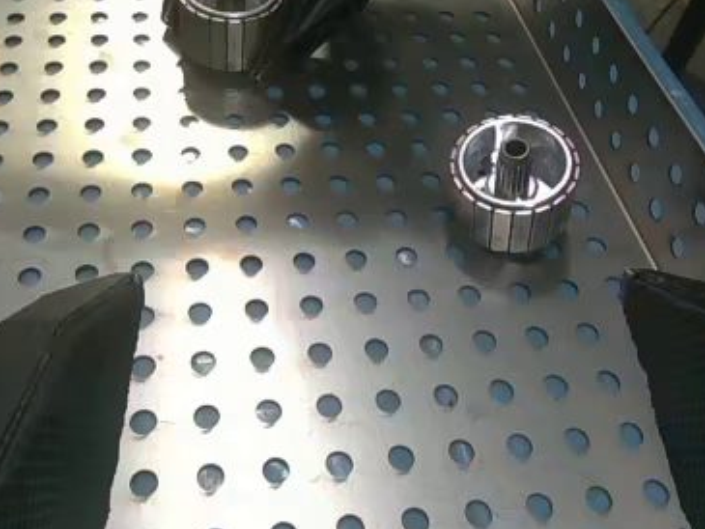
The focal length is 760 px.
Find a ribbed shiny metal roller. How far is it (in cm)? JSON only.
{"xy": [516, 161], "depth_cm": 20.7}
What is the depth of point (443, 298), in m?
0.209
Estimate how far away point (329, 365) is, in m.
0.192
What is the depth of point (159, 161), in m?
0.235
